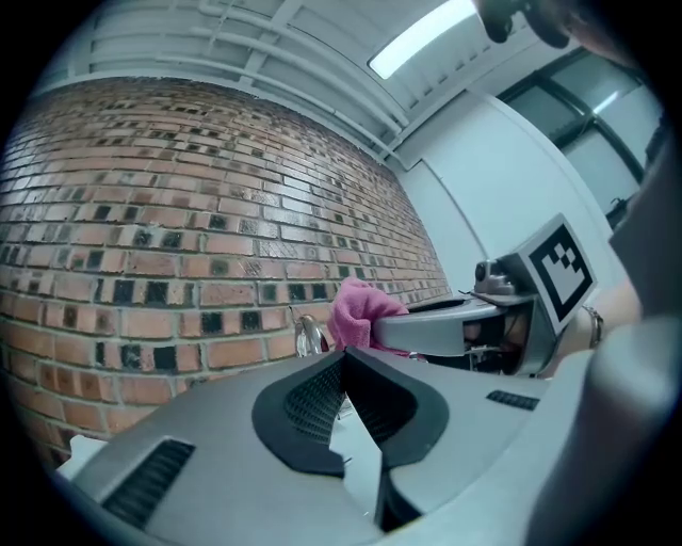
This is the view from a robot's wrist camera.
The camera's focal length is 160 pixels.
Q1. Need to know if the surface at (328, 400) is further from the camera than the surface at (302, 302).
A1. nope

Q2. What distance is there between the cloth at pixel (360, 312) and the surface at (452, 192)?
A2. roughly 1667 millimeters

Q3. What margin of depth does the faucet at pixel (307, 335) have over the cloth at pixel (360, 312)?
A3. roughly 57 millimeters

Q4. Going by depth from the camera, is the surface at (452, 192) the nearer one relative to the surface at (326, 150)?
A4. nope

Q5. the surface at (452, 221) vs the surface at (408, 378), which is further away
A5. the surface at (452, 221)

